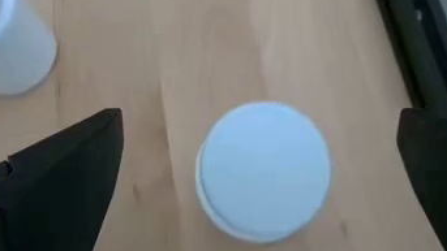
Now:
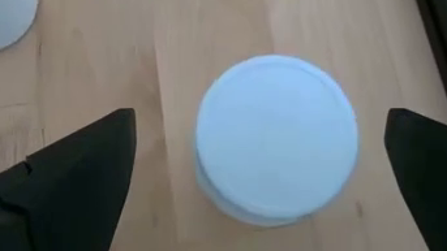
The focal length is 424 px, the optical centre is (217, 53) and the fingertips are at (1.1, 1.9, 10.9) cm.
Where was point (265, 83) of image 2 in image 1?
[256, 125]
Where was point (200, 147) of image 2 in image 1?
[203, 178]
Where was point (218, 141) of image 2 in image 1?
[218, 172]
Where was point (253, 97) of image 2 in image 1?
[246, 136]
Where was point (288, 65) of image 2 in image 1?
[278, 109]
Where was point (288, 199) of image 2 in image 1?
[275, 219]
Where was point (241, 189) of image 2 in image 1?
[237, 210]
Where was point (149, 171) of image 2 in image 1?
[158, 195]
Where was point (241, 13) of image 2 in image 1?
[237, 54]
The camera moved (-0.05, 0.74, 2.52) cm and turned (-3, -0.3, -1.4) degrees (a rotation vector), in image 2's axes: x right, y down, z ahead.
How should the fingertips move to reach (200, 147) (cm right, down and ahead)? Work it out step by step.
Same point in image 1: (203, 178)
Lens distortion: small
With the camera's turn undone = (203, 178) rotated by (3, 0.3, 1.4) degrees = (203, 154)
Shift in y = 154 - 147 = 7 px, too small to triangulate
Estimated depth: about 10.4 cm
Right of the camera = (x - centre x) * depth / focal length = (200 - 217) * 10.4 / 424 = -0.4 cm
Down from the camera = (y - centre y) * depth / focal length = (147 - 53) * 10.4 / 424 = 2.3 cm
Offset = (right, down, depth) - fingertips = (-0.4, 2.3, 10.4) - (1.1, 1.9, 10.9) = (-1.5, 0.4, -0.5) cm
Between the fingers? yes
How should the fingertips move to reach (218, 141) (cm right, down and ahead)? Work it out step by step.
Same point in image 1: (218, 172)
Lens distortion: small
With the camera's turn undone = (218, 172) rotated by (3, 0.3, 1.4) degrees = (218, 148)
Shift in y = 148 - 141 = 7 px, too small to triangulate
Estimated depth: about 10.4 cm
Right of the camera = (x - centre x) * depth / focal length = (218 - 217) * 10.4 / 424 = 0.0 cm
Down from the camera = (y - centre y) * depth / focal length = (141 - 53) * 10.4 / 424 = 2.2 cm
Offset = (right, down, depth) - fingertips = (0.0, 2.2, 10.4) - (1.1, 1.9, 10.9) = (-1.1, 0.3, -0.5) cm
Between the fingers? yes
